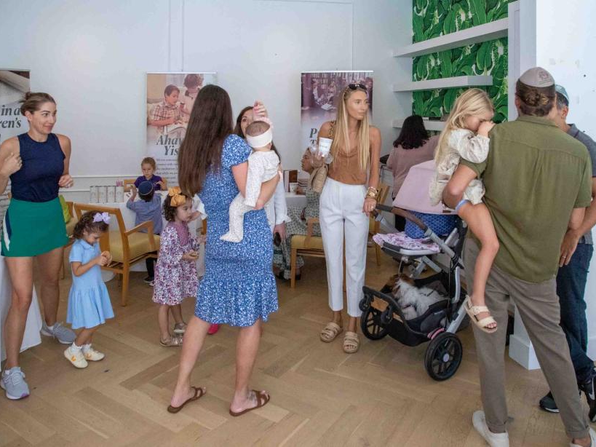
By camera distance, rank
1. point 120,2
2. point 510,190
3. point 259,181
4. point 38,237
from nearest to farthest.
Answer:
point 510,190
point 259,181
point 38,237
point 120,2

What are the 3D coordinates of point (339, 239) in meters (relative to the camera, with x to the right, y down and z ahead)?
(0.27, 0.10, 3.55)

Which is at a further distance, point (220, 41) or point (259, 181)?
point (220, 41)

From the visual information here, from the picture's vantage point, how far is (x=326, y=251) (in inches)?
142

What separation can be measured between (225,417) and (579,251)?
192 cm

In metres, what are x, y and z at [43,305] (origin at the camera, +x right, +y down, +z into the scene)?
(-1.65, 0.53, 3.60)

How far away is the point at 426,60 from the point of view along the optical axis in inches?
266

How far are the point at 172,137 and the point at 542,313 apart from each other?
5175mm

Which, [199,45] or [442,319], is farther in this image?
[199,45]

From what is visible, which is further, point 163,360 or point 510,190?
point 163,360

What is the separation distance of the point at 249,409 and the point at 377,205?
1.45 m

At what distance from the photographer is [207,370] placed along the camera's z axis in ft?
10.8

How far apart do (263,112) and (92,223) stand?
1.25 meters

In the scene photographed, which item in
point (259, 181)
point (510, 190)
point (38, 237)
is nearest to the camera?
point (510, 190)

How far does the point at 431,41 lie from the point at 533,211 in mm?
4549

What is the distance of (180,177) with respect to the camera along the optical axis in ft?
8.42

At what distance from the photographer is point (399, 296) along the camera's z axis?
3.44 m

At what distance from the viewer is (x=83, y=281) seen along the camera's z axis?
128 inches

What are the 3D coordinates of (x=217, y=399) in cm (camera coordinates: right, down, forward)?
(-43, 94, 295)

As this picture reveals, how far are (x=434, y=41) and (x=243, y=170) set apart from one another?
14.5 ft

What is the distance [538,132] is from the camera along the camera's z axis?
2058 mm

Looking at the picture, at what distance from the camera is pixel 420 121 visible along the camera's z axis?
5.81 meters

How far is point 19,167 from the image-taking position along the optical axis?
2.89m
